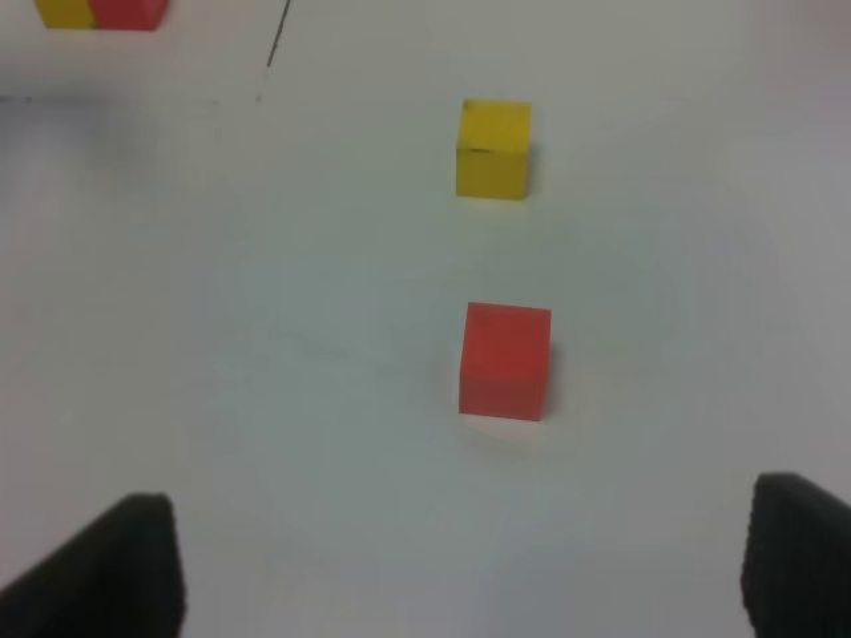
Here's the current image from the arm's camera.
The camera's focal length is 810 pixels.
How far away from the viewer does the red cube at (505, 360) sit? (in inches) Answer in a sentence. In camera coordinates, the red cube at (505, 360) has a depth of 14.6 inches.
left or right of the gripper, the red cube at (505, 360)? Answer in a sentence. Relative to the gripper, the red cube at (505, 360) is on the right.
